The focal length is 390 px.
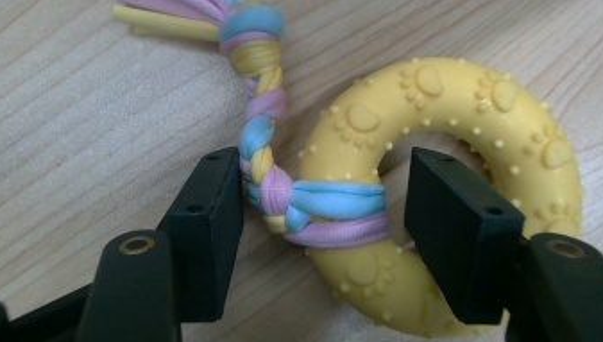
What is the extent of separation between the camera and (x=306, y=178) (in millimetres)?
84

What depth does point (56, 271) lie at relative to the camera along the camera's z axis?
0.11 metres

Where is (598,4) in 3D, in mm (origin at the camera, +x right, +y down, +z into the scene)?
(91, -51, 120)

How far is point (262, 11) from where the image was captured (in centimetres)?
10.4

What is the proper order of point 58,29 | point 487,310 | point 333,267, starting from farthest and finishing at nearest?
point 58,29 → point 333,267 → point 487,310

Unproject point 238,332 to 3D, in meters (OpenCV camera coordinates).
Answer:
(-0.018, 0.046, 0.112)

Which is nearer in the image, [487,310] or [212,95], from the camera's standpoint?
[487,310]

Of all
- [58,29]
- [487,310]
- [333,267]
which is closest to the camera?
[487,310]

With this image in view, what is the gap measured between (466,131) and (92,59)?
0.11 metres

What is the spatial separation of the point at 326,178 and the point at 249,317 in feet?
0.17

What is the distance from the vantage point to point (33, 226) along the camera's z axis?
111mm

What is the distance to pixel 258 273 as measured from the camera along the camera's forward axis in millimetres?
113

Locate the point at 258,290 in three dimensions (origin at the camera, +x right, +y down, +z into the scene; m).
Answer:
(-0.012, 0.034, 0.112)

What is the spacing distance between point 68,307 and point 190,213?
24 millimetres

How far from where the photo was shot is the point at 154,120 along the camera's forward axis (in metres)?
0.11

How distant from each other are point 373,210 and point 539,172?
37 mm

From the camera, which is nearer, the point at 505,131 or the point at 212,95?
the point at 505,131

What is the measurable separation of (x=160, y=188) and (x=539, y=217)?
0.10 meters

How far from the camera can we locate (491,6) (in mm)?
119

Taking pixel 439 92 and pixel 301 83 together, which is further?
pixel 301 83

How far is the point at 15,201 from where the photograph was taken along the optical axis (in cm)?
11.1

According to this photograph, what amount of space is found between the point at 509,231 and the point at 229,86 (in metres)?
0.08

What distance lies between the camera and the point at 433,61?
9.6cm
